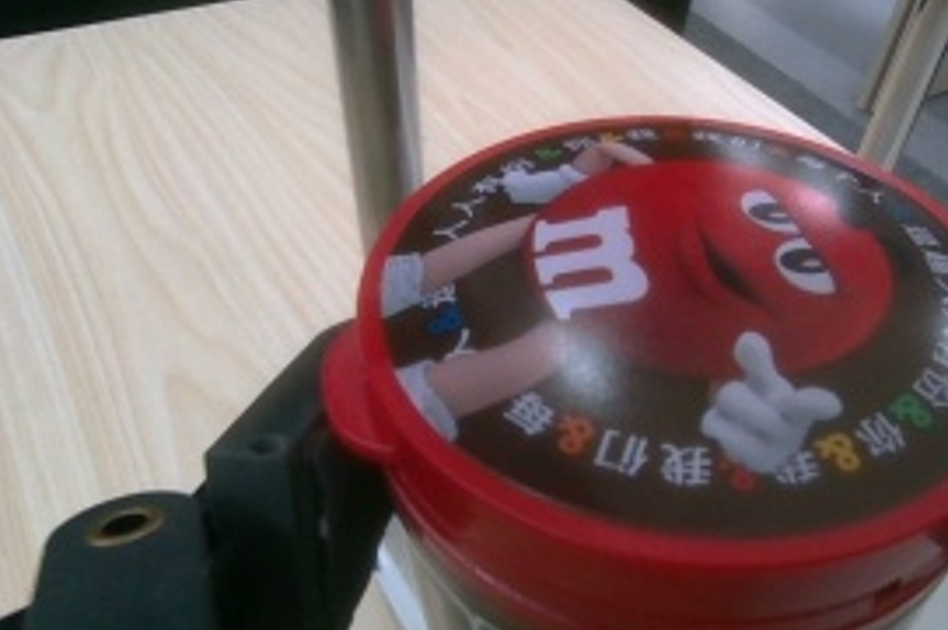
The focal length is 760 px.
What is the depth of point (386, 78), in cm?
11.2
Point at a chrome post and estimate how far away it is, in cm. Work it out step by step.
Location: (372, 50)
Opposite edges: (342, 66), (416, 62)
Span in pixels = √((416 - 342)² + (66 - 62)²) = 74 px
True span ≈ 1.0 cm
Distance = focal length × true span / span in pixels = 760 × 1.0 / 74 = 10.3 cm
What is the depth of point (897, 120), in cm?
22.7
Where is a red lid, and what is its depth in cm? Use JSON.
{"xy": [690, 344], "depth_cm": 7.2}
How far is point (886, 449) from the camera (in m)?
0.065
